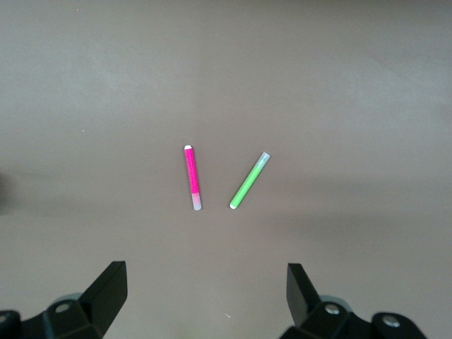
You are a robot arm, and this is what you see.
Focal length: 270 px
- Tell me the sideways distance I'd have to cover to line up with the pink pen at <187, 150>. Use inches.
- Left: 2.6in
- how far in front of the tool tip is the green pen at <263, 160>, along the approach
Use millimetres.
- 387mm
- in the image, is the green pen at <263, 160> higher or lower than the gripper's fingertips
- Higher
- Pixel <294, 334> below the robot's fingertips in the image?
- Yes
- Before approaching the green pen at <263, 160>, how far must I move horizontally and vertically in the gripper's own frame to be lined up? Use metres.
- Right: 0.085m, then up: 0.035m
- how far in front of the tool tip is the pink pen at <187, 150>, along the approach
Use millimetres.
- 386mm
